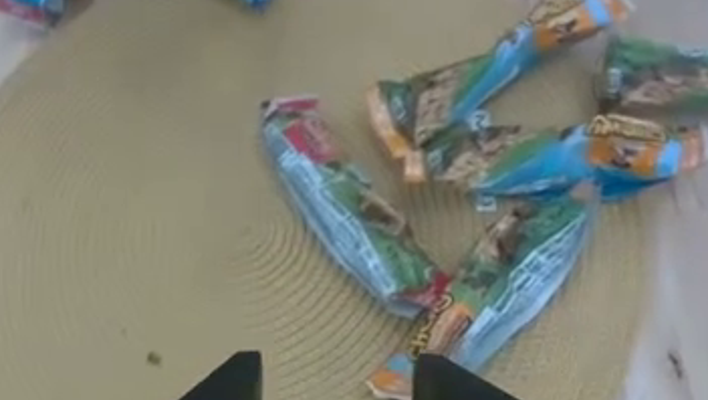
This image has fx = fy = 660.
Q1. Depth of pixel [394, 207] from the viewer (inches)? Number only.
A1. 13.1

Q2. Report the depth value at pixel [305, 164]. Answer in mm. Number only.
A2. 320

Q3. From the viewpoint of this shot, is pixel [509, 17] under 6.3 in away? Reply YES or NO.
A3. NO.

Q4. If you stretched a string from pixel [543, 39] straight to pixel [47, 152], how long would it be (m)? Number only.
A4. 0.273

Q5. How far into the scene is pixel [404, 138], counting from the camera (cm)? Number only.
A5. 33.4

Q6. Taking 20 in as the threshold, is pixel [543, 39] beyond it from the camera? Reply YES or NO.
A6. NO.

